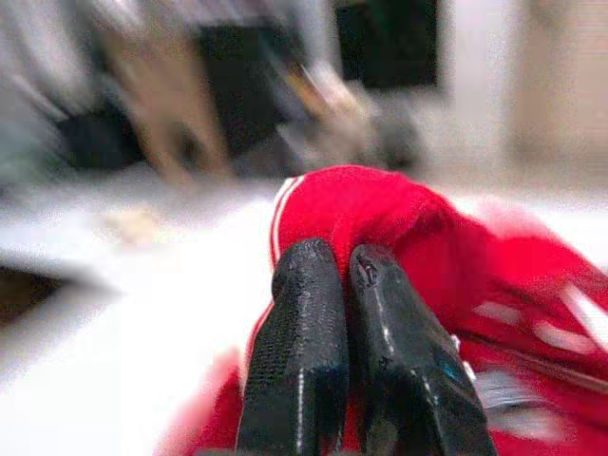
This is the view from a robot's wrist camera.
Q1. Can you tell how far pixel (333, 292) is from the camera? Use cm.
A1. 6.9 centimetres

Q2. Estimate the distance between the camera and pixel (192, 105). Use cm.
A2. 77.5 centimetres

Q3. Determine the distance from pixel (36, 81) to pixel (192, 105). Use cm.
A3. 44.9 centimetres

Q4. I want to know how far pixel (36, 81) is from the camera. Use cm.
A4. 91.0 centimetres

Q5. Can you measure pixel (333, 292) to pixel (294, 336)? Use cm.
A5. 1.3 centimetres

Q6. Which is further off, pixel (300, 292) or pixel (176, 97)?
A6. Pixel (176, 97)

Q7. Report the depth value at pixel (178, 234). Use cm.
A7. 58.6 centimetres

Q8. More than 5 centimetres between the camera and pixel (294, 336)?
A8. Yep

